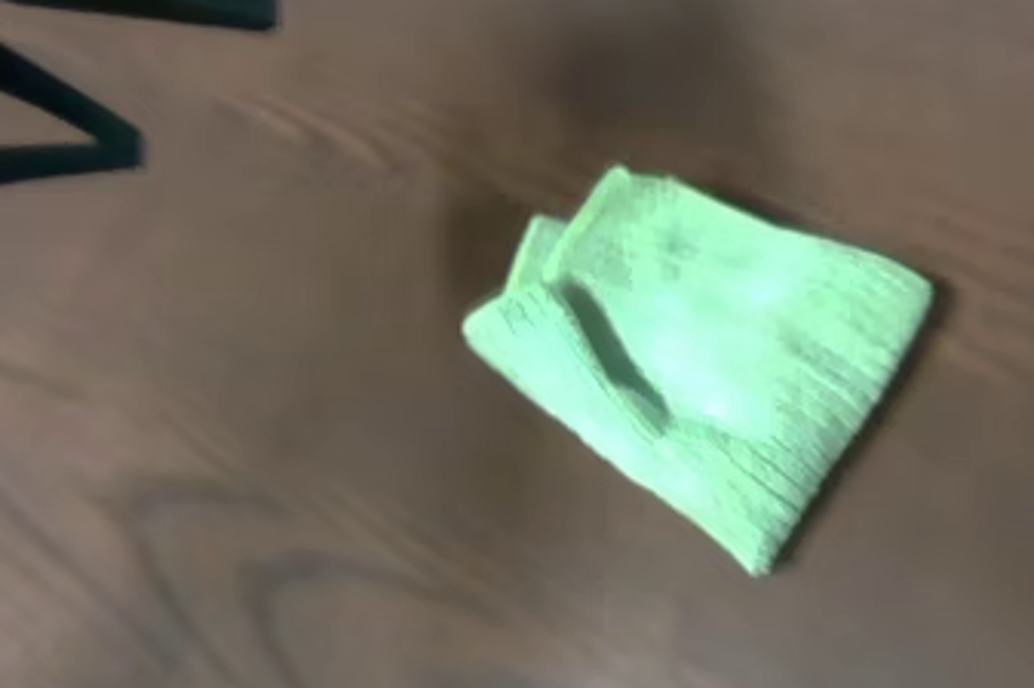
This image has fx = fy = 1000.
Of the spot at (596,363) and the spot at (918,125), the spot at (918,125) is lower.
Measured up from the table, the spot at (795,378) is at 0.038m.
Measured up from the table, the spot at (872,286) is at 0.036m.
